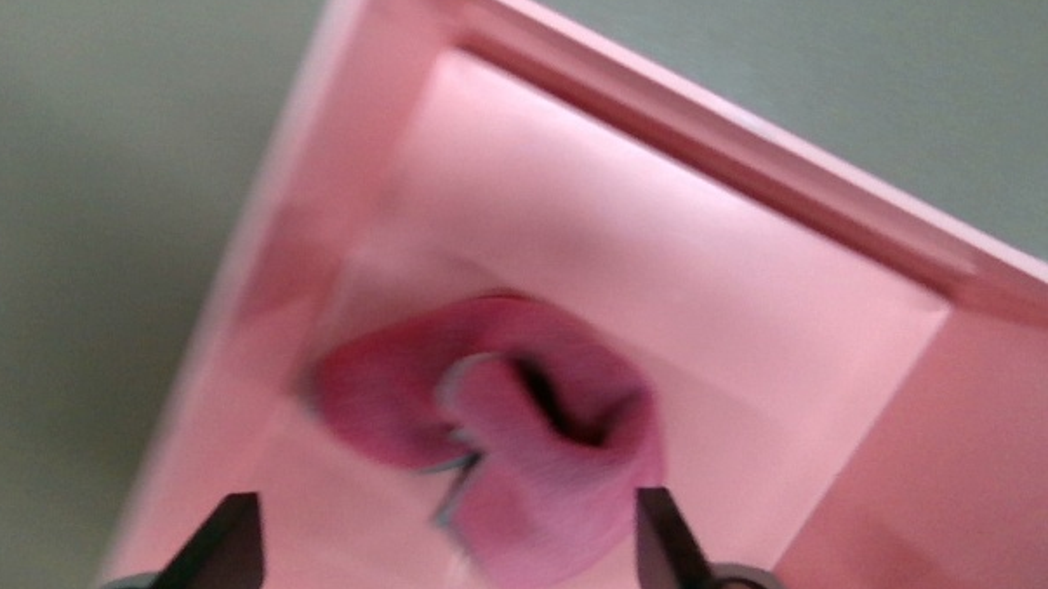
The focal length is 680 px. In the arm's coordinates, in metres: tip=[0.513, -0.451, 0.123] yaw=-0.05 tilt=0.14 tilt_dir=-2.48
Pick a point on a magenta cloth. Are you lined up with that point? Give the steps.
Magenta cloth: pixel (497, 386)
Going straight down, the gripper lands at: (488, 371)
Offset right in the picture ≈ 0.003 m
Offset up in the picture ≈ -0.005 m
Picture right, in the arm's axes = (cos(yaw), sin(yaw)) = (cos(-0.05), sin(-0.05)) = (0.999, -0.050)
Picture up, in the arm's axes = (-sin(yaw), cos(yaw)) = (0.050, 0.999)
Move = offset right × picture right + offset up × picture up = 0.003 × (0.999, -0.050) + (-0.005) × (0.050, 0.999) = (0.003, -0.005) m
Target = tip + move = (0.513, -0.451) + (0.003, -0.005) = (0.516, -0.456) m
Distance to move = √(0.003² + (-0.005)²) = 0.006 m
Lined up (within 0.02 m)? 0.006 < 0.02, so yes
